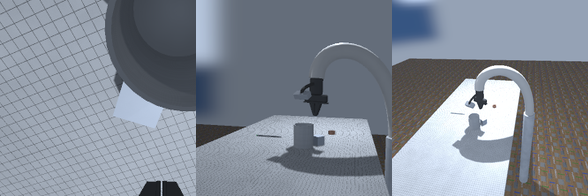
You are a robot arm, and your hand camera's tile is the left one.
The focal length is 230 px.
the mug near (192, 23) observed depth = 17.9 centimetres
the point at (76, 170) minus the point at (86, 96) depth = 5.3 centimetres
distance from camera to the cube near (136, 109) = 19.2 centimetres
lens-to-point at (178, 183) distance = 27.1 centimetres
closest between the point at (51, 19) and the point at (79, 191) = The point at (51, 19)
